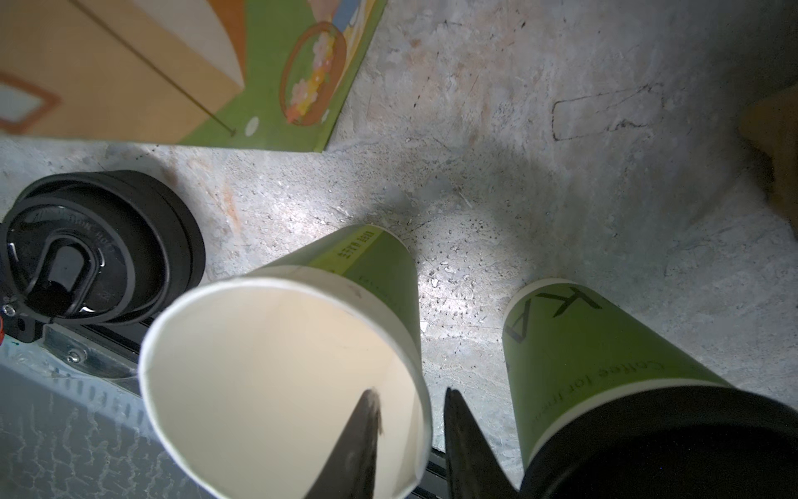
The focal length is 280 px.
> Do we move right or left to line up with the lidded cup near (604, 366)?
Right.
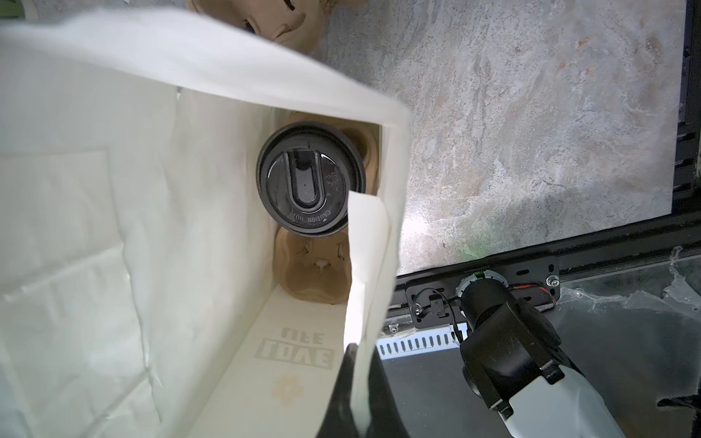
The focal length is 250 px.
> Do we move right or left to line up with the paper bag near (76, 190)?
Left.
